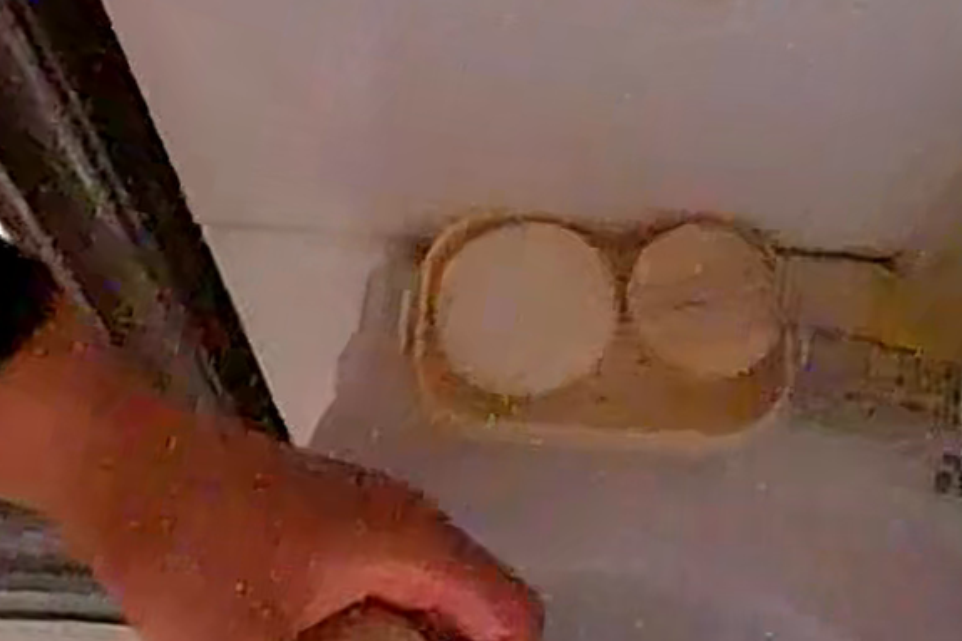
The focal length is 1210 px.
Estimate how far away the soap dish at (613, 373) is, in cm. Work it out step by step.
Edge pixels: (406, 322), (799, 329)
Physical span ≈ 14.1 cm
Span in pixels = √((799 - 406)² + (329 - 322)²) = 393 px
Depth = focal length × physical span / span in pixels = 1210 × 14.1 / 393 = 43.4 cm
